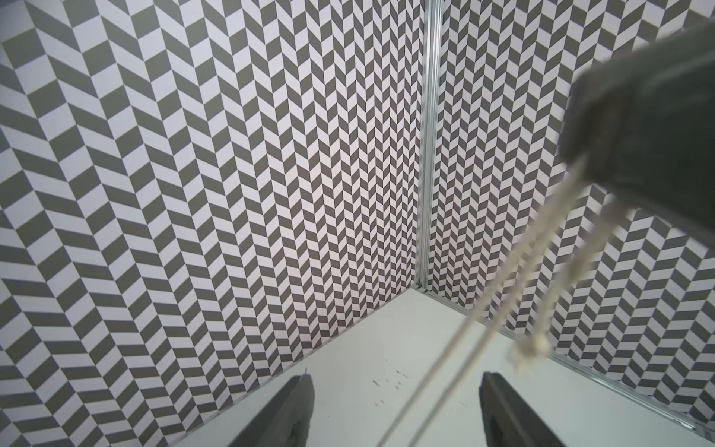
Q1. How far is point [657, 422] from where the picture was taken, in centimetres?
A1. 43.0 cm

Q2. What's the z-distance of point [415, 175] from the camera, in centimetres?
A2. 68.8 cm

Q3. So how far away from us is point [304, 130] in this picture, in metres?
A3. 0.437 m

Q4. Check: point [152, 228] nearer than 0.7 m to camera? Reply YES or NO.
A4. YES

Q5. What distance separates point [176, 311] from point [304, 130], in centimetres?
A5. 33.6 cm

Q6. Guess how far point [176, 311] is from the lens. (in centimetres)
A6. 37.9 cm

